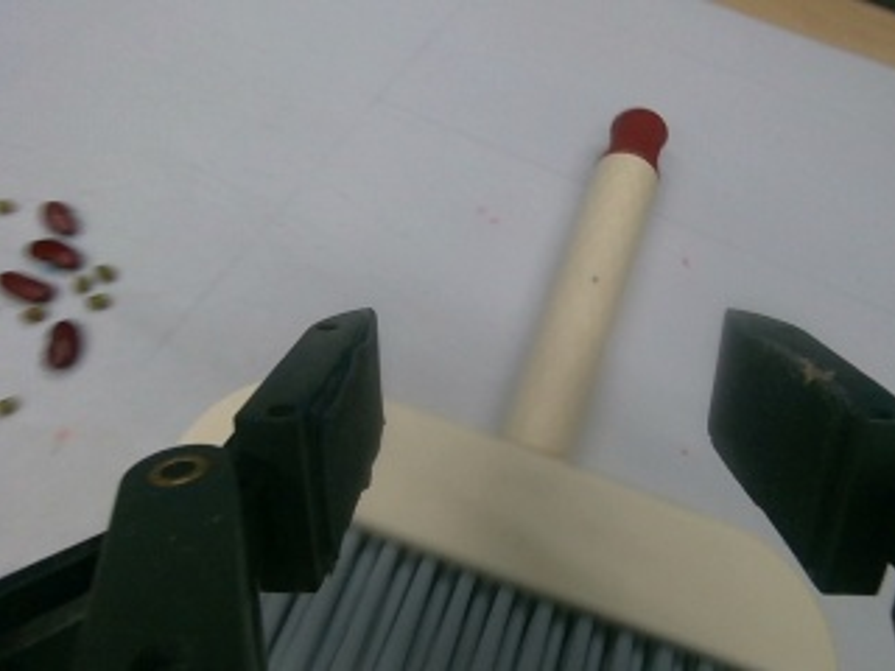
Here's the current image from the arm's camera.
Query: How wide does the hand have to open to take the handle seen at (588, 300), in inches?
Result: Approximately 0.9 in.
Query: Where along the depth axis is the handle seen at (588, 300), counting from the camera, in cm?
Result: The depth is 20.1 cm.
